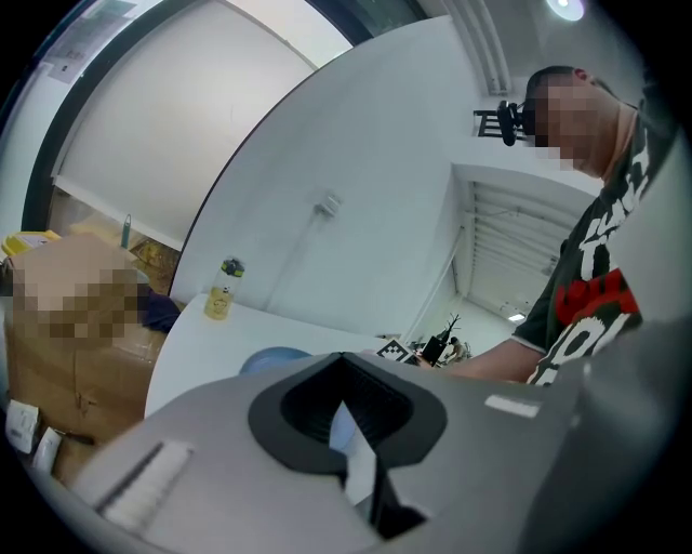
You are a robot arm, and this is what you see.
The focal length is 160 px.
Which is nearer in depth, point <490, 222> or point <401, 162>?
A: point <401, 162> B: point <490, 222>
A: point <401, 162>
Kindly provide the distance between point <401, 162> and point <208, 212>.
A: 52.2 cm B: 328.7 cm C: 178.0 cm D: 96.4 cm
D: 96.4 cm
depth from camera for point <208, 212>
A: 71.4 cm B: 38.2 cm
B: 38.2 cm
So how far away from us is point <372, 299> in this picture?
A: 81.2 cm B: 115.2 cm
B: 115.2 cm
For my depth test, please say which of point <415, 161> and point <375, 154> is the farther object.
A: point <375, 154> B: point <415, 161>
B: point <415, 161>
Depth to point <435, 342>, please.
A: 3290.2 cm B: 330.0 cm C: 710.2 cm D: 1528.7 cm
B: 330.0 cm
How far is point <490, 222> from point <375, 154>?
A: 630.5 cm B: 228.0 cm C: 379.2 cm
B: 228.0 cm
